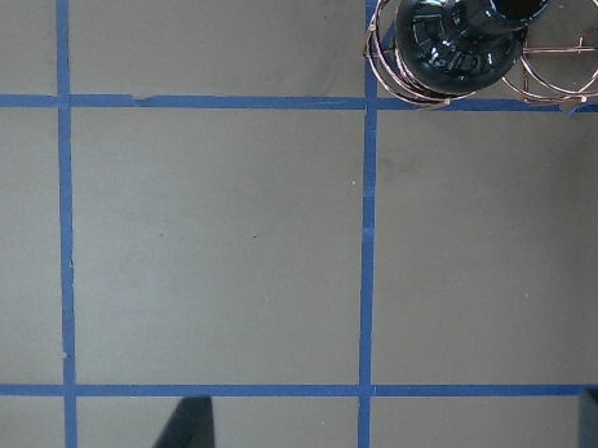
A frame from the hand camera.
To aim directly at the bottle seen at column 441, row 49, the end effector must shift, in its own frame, up.
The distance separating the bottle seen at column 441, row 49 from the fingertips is 19.8 centimetres.
